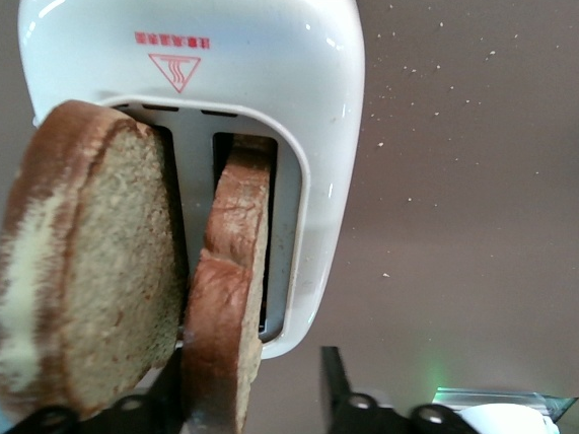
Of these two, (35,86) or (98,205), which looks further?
(35,86)

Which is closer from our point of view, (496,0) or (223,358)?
(223,358)

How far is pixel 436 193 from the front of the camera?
0.352m

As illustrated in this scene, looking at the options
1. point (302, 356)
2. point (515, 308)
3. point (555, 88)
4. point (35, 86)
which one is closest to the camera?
point (35, 86)

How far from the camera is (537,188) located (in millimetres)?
344

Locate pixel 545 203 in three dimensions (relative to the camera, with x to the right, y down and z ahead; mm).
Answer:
(229, -12, 353)

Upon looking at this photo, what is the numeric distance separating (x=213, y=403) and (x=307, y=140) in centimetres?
9.5

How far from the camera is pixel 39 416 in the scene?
4.09 inches

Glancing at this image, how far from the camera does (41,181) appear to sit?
0.099 meters

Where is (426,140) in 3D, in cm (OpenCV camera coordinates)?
(11.1, -6.2, 32.0)

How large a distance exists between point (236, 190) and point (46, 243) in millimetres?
66

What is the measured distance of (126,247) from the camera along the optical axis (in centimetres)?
14.1

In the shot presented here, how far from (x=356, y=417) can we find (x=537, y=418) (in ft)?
1.946

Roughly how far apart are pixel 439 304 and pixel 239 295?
1.258 ft

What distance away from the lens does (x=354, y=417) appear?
10.7 centimetres

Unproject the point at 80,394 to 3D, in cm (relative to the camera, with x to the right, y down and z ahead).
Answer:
(-6.8, 5.8, 12.6)

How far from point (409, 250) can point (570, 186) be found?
0.148 m

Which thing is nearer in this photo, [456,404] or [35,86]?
[35,86]

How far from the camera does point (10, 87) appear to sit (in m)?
0.308

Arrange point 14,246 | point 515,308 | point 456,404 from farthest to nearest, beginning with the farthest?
point 456,404
point 515,308
point 14,246

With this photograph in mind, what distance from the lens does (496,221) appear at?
1.210ft

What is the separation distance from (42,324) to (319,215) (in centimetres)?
10.7

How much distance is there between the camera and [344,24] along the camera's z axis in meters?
0.126
